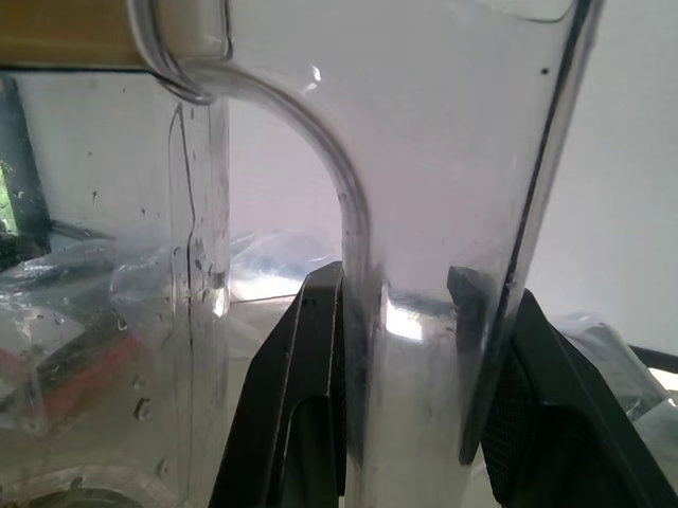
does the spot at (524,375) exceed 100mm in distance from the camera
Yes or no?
No

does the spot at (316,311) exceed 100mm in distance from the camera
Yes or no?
No

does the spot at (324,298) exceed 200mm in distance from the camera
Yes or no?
No

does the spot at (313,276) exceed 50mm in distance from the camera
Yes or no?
Yes

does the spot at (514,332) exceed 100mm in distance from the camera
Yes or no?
No

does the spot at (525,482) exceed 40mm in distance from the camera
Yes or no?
Yes

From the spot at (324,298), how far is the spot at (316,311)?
Roughly 3mm in a straight line.

